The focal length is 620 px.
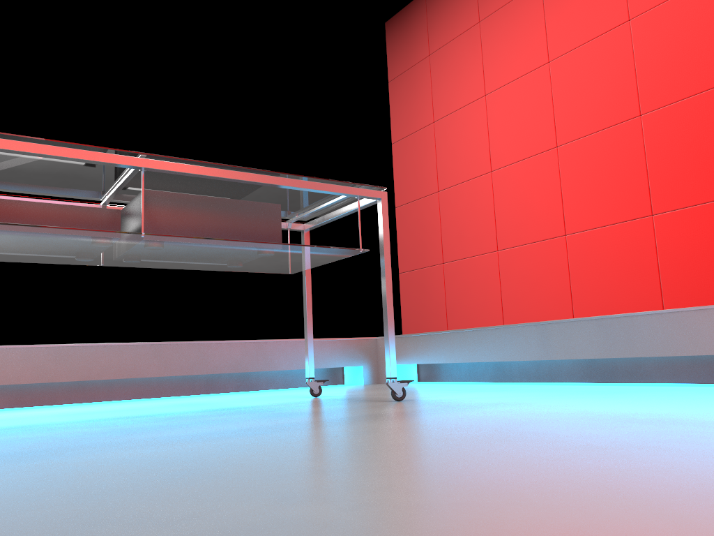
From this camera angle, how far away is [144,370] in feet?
8.88

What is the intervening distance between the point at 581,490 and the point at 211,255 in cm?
150

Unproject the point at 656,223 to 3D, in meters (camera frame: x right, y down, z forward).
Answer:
(1.42, -0.21, 2.93)

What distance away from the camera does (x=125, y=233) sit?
61.3 inches

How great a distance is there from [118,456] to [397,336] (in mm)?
2349

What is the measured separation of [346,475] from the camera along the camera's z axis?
73cm

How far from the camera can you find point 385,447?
3.13ft

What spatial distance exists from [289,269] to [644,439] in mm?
1551

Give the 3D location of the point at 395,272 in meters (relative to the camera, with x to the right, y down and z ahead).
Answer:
(0.28, 0.03, 4.57)

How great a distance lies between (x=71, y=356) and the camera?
2553mm

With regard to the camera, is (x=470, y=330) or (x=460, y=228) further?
(x=460, y=228)

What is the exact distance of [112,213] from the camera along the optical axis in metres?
1.69

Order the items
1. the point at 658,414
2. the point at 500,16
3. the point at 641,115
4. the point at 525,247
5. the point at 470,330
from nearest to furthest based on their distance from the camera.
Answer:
the point at 658,414
the point at 470,330
the point at 641,115
the point at 525,247
the point at 500,16

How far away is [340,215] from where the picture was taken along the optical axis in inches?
87.4

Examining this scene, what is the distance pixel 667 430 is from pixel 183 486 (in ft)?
2.46

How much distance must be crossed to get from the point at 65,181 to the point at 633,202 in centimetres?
253

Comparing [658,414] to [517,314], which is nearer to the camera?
[658,414]

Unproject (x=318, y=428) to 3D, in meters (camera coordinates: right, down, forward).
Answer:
(-0.08, 0.33, 1.26)

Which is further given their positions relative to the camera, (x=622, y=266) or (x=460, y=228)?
(x=460, y=228)

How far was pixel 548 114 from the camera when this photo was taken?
11.5 feet

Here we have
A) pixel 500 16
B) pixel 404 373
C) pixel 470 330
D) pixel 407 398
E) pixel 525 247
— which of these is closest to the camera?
pixel 407 398

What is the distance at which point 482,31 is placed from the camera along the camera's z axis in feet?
13.0

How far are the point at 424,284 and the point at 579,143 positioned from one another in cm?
147
